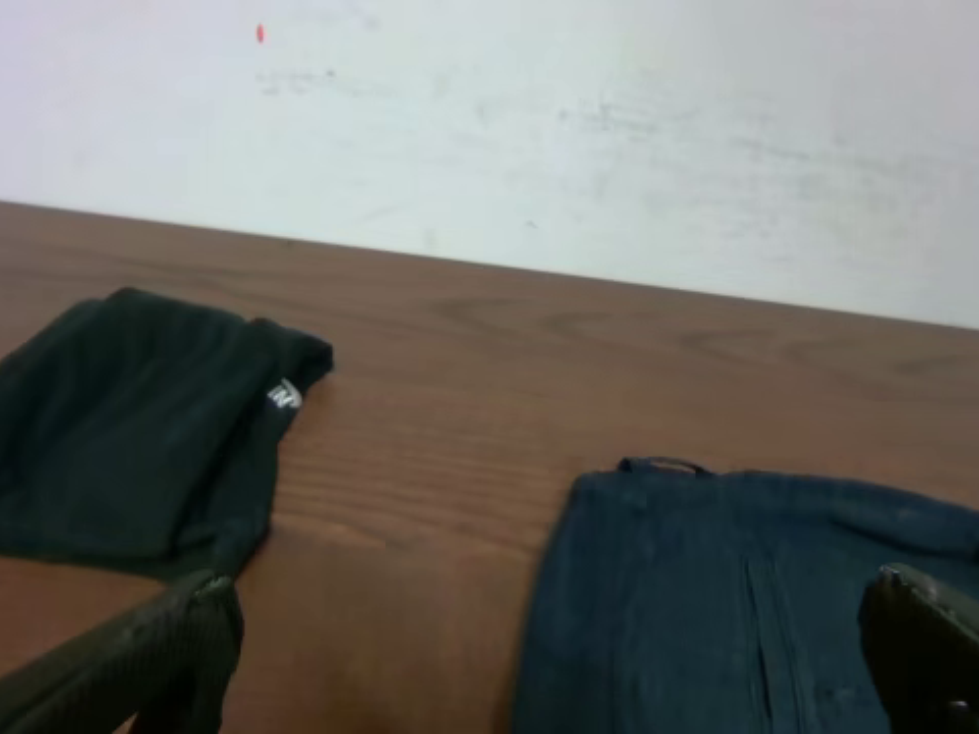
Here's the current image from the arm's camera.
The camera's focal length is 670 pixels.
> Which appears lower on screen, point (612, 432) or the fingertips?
The fingertips are lower in the image.
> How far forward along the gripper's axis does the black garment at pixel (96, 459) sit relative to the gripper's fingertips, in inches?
Around 7.1 in forward.
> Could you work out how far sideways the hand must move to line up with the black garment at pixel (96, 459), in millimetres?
Estimate: 209 mm left.
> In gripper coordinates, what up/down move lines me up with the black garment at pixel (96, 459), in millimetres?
Shift 97 mm down.
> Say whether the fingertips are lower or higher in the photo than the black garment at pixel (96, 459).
In the photo, the fingertips appear lower than the black garment at pixel (96, 459).
